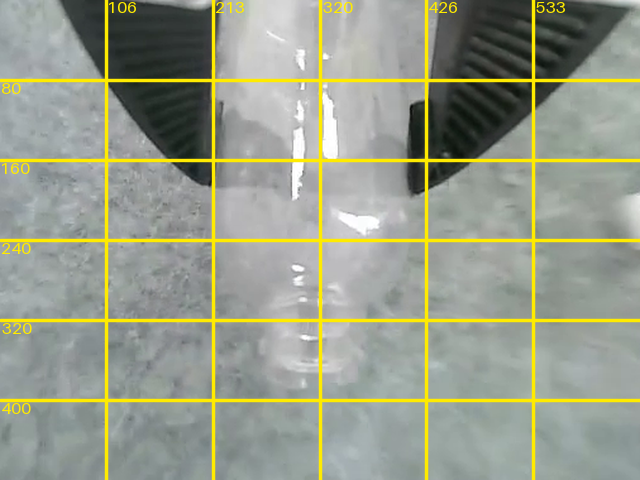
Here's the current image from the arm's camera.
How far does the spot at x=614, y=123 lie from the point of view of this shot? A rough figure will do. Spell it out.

one hundred ninety-five millimetres

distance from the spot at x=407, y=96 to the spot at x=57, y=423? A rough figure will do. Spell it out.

one hundred fifty-four millimetres

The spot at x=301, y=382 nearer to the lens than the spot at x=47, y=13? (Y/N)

Y

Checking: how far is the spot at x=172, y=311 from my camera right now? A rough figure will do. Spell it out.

one hundred eighty-three millimetres

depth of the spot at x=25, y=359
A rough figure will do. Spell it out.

one hundred eighty millimetres

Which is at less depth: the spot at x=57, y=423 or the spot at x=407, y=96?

the spot at x=57, y=423

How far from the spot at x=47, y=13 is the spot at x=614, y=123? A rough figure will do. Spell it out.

two hundred fifteen millimetres

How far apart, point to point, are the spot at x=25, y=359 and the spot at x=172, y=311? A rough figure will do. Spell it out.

forty-six millimetres

